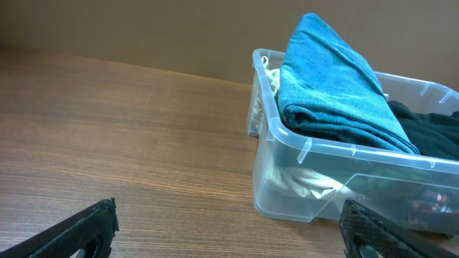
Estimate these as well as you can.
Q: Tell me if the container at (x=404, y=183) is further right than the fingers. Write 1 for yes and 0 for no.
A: 1
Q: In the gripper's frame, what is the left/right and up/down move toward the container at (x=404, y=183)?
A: The in-plane displacement from the gripper axis to the container at (x=404, y=183) amounts to 184 mm to the right and 86 mm down.
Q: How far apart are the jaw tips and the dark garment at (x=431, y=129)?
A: 395 mm, roughly.
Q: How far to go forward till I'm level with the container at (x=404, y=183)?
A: I'd say 123 mm.
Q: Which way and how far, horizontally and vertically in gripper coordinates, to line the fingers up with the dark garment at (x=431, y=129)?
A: It's 303 mm to the right and 80 mm down.
